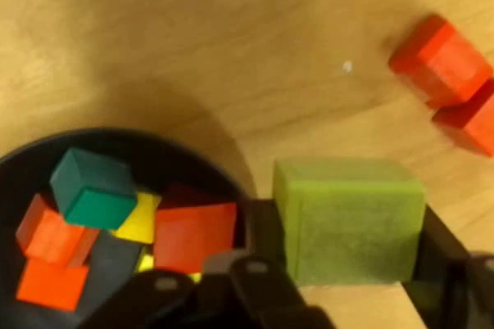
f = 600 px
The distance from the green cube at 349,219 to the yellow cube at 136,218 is 181 millimetres.
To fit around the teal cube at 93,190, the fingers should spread 45 millimetres.
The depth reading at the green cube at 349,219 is 151 millimetres.
